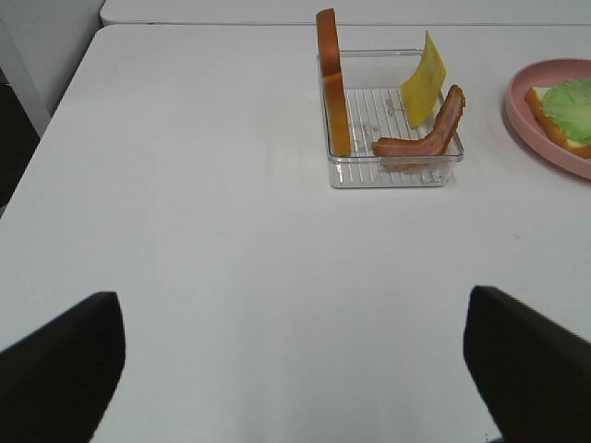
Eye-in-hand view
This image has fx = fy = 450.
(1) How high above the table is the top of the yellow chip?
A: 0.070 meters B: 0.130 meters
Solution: A
